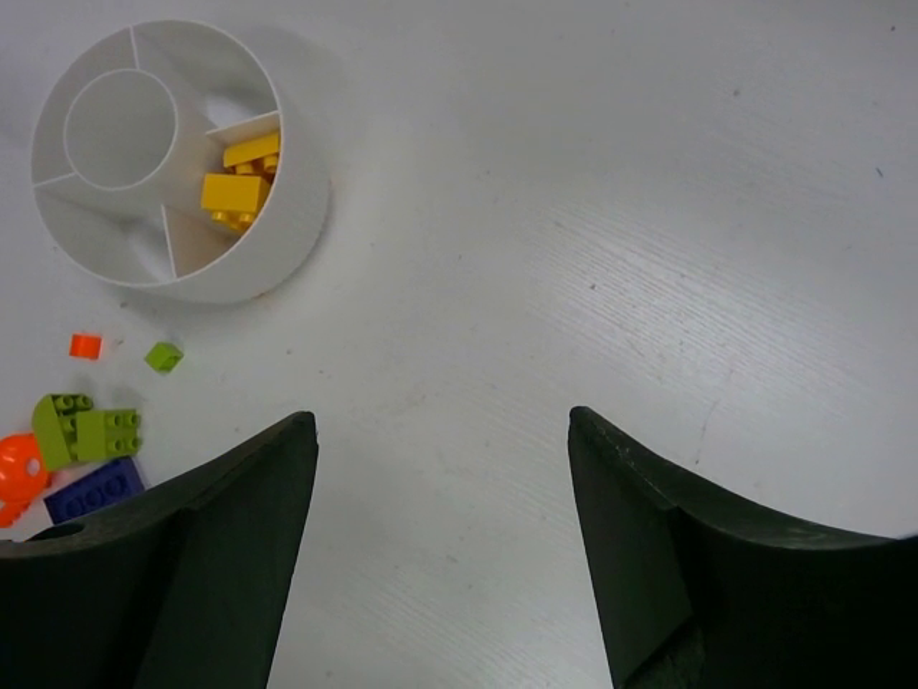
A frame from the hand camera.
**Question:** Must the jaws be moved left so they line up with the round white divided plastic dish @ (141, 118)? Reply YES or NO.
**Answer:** YES.

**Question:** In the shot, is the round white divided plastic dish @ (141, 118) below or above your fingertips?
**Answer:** Above.

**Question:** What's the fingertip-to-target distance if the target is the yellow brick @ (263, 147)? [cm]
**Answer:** 22.0

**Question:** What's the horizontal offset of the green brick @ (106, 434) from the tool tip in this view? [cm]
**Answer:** 22.4 to the left

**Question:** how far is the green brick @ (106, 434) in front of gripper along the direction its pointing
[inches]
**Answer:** 4.4

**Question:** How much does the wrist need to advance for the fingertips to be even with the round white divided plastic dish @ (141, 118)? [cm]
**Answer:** 20.5

